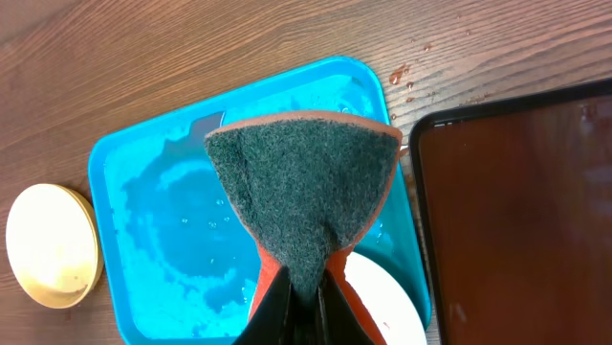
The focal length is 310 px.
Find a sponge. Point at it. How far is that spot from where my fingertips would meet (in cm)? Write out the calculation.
Where the fingertips would meet: pixel (302, 285), depth: about 9.5 cm
Sponge: pixel (304, 163), depth: about 8.4 cm
Ahead = object depth - fingertip depth = 8.4 - 9.5 = -1.1 cm
Right of the fingertips: about 0.1 cm
Down from the fingertips: about -3.7 cm
Distance = sqrt(ahead^2 + right^2 + down^2) = sqrt((-1.1)^2 + 0.1^2 + (-3.7)^2) = 3.9 cm
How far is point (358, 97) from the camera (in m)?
0.324
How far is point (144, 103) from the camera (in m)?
0.419
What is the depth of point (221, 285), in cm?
38.6
